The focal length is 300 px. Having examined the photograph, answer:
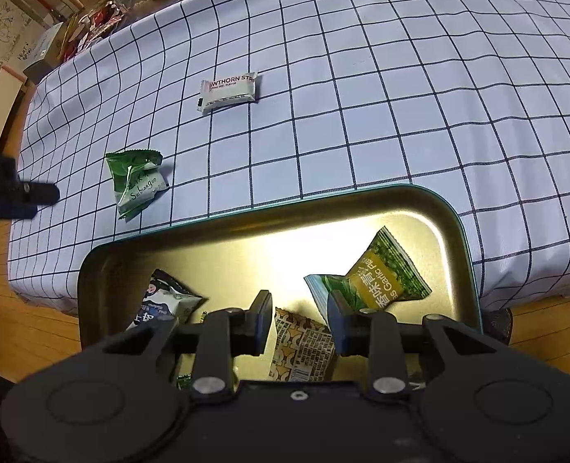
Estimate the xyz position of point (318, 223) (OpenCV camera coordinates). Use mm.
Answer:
(23, -5, 216)

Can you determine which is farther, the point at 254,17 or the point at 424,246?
the point at 254,17

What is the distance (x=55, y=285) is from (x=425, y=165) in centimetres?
42.5

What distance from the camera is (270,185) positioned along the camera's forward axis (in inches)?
9.70

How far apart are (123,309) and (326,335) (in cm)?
18.7

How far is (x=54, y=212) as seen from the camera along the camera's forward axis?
1.162 ft

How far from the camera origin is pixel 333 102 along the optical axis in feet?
0.807

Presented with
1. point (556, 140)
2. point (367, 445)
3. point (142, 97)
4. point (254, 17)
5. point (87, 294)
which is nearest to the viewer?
point (367, 445)

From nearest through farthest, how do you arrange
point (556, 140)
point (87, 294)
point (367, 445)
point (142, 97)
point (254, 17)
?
1. point (367, 445)
2. point (556, 140)
3. point (87, 294)
4. point (254, 17)
5. point (142, 97)

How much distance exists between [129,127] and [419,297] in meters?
0.360

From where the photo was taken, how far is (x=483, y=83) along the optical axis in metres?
0.204

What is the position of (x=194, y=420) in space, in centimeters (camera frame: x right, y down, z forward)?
(-1.7, 3.5, 4.8)

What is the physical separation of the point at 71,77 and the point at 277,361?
507mm

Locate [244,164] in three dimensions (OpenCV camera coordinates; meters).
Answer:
(-0.035, -0.058, 0.259)

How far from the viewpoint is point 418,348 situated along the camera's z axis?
0.273 ft

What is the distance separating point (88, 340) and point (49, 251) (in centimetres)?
20.2

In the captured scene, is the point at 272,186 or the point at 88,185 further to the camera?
the point at 88,185

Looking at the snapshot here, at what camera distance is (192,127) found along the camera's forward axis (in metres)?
0.291

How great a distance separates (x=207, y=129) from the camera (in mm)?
284

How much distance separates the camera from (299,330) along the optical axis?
191mm

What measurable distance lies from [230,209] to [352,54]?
184 millimetres

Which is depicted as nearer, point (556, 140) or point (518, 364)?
point (518, 364)

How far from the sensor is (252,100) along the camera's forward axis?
26.9cm
